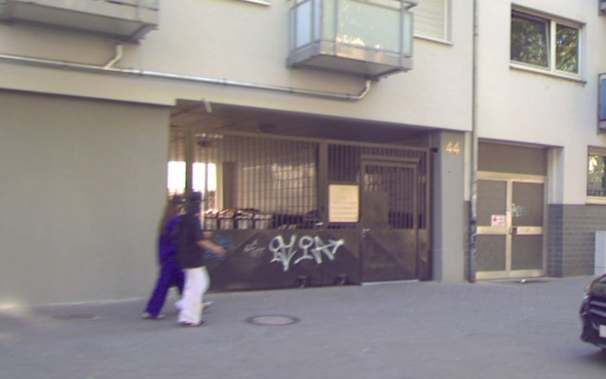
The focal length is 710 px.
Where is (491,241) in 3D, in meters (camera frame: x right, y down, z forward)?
(4.11, 1.08, 14.90)

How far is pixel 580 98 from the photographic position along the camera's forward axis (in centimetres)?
1571

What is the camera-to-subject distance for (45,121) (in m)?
10.8

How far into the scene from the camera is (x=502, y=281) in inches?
545

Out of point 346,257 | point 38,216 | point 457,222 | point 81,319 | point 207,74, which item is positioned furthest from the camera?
point 457,222

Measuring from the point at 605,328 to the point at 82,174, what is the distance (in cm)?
763

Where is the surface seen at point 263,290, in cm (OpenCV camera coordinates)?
(-62, 162, 1209)

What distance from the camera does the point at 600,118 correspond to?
16.0 meters

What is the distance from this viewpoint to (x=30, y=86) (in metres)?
10.5

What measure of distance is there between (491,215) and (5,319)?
9467 mm

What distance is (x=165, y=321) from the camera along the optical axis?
9437 millimetres

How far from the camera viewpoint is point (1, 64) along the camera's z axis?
10.3 meters

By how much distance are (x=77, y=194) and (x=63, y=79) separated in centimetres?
156

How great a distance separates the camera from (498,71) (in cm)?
1458

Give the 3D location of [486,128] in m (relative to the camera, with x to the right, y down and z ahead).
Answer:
(3.83, -1.25, 14.39)

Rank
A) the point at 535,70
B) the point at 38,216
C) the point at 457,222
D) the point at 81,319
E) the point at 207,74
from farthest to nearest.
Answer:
the point at 535,70 → the point at 457,222 → the point at 207,74 → the point at 38,216 → the point at 81,319

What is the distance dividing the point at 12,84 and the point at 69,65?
74 cm

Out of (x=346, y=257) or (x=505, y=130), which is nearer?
(x=346, y=257)

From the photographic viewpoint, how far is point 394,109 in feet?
43.0

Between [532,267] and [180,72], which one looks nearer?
[180,72]

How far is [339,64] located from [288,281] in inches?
147

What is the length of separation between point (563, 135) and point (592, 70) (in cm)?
189
